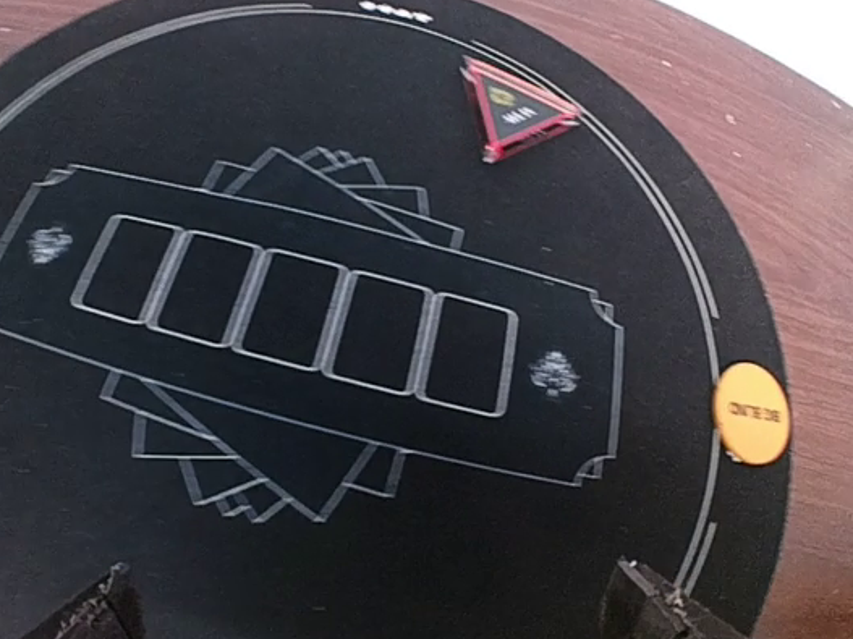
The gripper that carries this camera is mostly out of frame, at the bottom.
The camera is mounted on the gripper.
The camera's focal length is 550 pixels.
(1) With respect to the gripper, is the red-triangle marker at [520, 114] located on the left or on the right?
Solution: right
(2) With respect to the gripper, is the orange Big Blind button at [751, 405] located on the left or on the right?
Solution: right
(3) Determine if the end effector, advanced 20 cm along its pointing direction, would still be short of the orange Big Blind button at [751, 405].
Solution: nope
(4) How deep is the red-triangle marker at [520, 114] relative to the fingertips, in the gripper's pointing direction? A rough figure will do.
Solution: approximately 0.22 m
